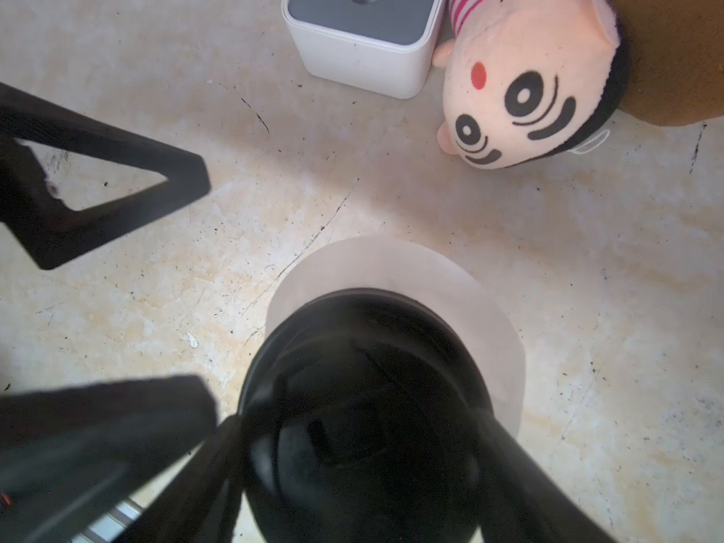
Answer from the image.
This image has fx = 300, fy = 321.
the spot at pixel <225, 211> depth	0.302 m.
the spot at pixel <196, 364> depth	0.297 m.
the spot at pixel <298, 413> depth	0.086 m.
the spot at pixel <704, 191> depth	0.256 m.
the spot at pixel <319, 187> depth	0.292 m.
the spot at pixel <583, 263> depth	0.263 m.
